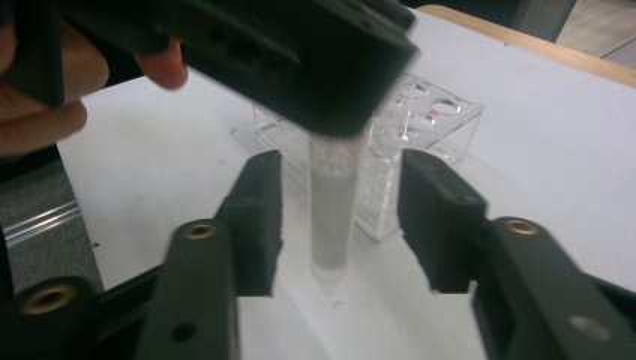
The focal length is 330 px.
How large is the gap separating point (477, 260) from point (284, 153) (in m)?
0.213

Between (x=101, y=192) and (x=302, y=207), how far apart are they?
15.6 centimetres

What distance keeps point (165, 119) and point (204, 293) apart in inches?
11.72

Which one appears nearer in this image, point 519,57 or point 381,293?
point 381,293

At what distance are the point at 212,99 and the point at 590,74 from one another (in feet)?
1.357

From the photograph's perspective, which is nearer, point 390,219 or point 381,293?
point 381,293

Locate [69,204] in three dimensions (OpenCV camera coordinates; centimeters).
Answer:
(-87.6, 8.8, 114.4)

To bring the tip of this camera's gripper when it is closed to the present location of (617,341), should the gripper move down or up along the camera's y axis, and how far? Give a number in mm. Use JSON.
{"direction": "down", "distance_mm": 16}

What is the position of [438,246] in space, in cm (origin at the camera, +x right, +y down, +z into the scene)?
(3.0, 1.6, 7.9)

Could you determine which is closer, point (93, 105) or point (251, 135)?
point (251, 135)

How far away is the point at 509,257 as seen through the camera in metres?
0.062

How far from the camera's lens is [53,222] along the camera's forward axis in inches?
43.01

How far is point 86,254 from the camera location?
1.003 m

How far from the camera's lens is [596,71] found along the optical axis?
15.73 inches

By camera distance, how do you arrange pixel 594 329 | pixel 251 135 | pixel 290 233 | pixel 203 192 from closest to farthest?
pixel 594 329 < pixel 290 233 < pixel 203 192 < pixel 251 135

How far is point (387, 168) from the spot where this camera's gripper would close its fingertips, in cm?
7.0

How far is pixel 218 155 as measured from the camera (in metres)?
0.276

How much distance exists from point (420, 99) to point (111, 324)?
0.635ft

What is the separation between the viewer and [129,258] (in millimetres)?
208

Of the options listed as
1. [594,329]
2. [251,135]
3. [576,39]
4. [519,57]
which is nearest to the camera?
[594,329]

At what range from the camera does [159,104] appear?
1.085ft

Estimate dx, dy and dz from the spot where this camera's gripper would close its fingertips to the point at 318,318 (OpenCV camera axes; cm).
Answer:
(-0.8, 7.0, 6.7)

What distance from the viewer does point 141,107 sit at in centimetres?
32.7

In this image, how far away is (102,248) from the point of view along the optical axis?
0.214 metres

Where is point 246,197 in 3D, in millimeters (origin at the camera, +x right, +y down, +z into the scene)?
(-17, 4, 79)

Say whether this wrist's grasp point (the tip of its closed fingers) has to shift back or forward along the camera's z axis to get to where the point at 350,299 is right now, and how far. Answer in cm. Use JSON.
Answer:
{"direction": "forward", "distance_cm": 7.5}

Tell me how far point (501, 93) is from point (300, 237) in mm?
265
